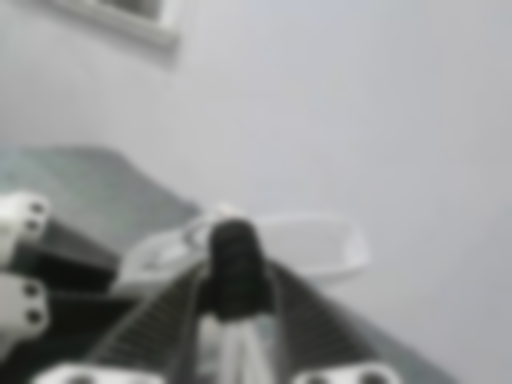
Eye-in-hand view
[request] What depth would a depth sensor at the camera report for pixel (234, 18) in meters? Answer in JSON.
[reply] {"value_m": 0.550}
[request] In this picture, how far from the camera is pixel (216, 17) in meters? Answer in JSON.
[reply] {"value_m": 0.566}
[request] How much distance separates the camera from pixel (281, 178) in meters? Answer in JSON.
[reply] {"value_m": 0.554}
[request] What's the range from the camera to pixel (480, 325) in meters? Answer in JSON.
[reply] {"value_m": 0.432}
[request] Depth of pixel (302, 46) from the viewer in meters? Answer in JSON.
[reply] {"value_m": 0.497}
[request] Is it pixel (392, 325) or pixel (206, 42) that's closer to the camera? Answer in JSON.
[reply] {"value": "pixel (392, 325)"}
